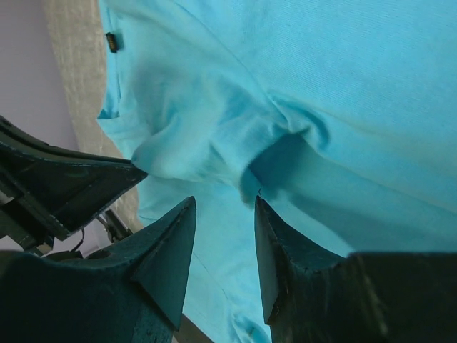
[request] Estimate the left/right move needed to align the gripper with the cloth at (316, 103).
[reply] right by 4.1 cm
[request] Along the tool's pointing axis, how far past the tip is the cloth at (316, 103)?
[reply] ~1.9 cm
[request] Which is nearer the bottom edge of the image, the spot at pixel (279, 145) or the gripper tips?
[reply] the gripper tips
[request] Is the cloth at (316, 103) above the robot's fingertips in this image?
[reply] yes
